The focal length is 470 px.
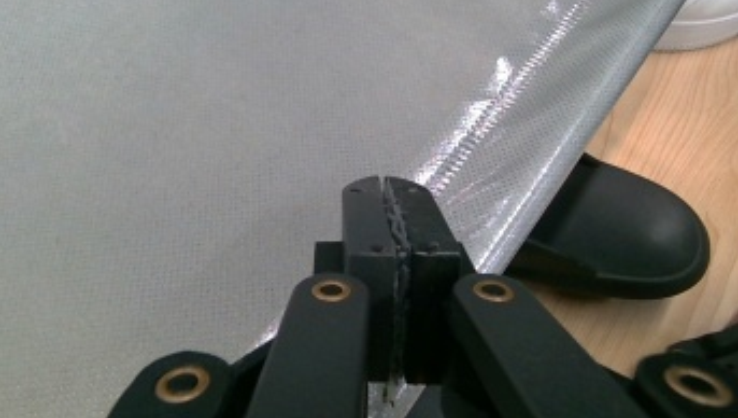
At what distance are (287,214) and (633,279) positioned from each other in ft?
0.763

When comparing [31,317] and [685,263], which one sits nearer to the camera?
[31,317]

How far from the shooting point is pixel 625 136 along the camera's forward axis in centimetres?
37.9

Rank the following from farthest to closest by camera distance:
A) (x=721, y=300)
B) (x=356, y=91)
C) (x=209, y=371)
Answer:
(x=721, y=300) → (x=356, y=91) → (x=209, y=371)

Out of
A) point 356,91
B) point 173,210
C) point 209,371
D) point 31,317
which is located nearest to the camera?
point 209,371

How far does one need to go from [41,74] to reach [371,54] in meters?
0.109

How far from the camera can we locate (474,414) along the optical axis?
72 mm

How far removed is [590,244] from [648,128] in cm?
15.8

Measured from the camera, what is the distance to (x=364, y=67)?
0.160 meters

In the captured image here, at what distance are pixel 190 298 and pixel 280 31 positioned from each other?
0.097 m

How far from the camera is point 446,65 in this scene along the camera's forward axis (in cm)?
16.2

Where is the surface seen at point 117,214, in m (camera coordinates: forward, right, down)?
(0.130, -0.073, 0.002)

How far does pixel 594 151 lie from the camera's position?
37.0cm

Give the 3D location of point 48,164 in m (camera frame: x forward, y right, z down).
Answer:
(0.135, -0.098, -0.013)

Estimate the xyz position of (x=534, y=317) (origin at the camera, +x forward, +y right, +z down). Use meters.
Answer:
(0.069, 0.024, 0.016)

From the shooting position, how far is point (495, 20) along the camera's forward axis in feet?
0.554

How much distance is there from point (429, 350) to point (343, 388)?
3.3cm

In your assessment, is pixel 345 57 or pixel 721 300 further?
pixel 721 300

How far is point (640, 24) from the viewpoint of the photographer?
0.502 ft

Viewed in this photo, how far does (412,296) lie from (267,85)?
99mm

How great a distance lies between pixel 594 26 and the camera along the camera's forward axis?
16.0 centimetres

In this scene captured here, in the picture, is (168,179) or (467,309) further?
(168,179)

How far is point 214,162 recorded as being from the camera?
142 millimetres
